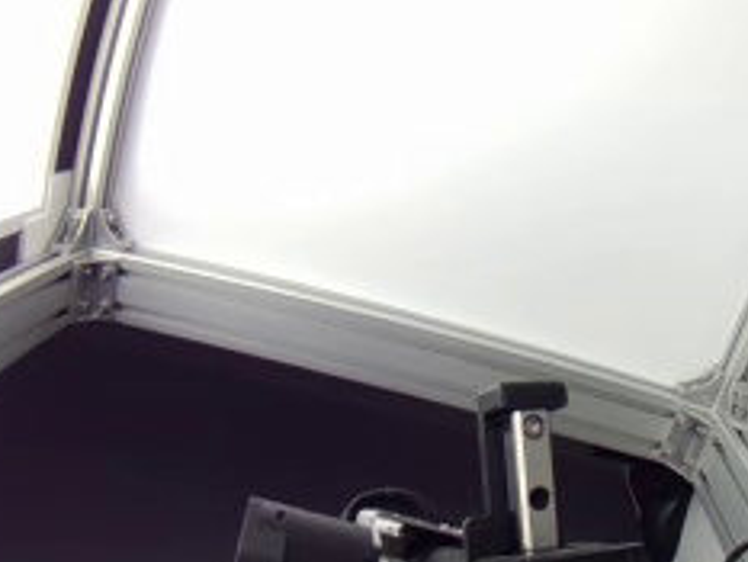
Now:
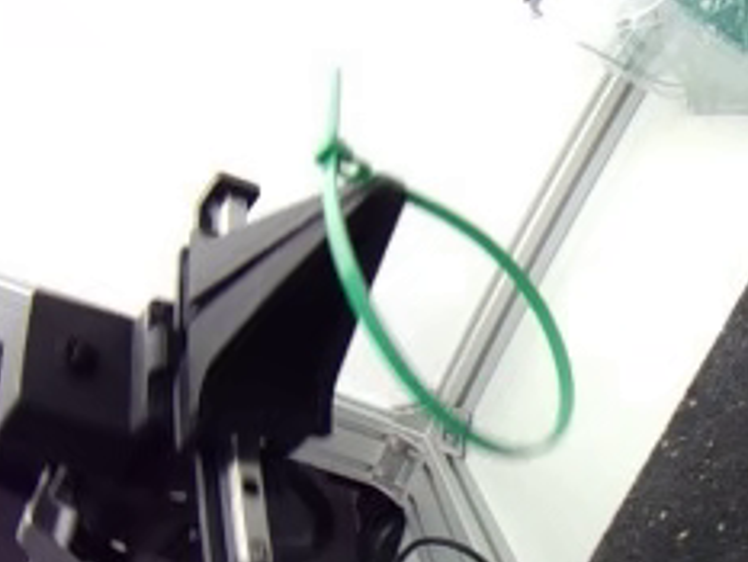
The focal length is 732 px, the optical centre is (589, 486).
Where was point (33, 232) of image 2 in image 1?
[281, 222]
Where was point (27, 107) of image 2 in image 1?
[260, 111]
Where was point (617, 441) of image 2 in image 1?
out of view
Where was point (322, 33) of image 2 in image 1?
[564, 15]
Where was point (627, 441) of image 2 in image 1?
out of view
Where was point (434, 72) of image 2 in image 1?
[686, 46]
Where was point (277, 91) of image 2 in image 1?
[528, 75]
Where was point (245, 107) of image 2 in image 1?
[497, 94]
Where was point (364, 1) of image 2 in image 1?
out of view
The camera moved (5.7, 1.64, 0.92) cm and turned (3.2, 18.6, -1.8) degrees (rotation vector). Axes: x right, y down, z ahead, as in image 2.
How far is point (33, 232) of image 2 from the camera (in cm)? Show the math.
Same point in image 1: (281, 222)
Lens distortion: too large to triangulate
Depth by eye ≈ 56.0 cm
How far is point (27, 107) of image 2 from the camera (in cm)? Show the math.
Same point in image 1: (260, 111)
Lens distortion: too large to triangulate
Depth by eye ≈ 49.6 cm
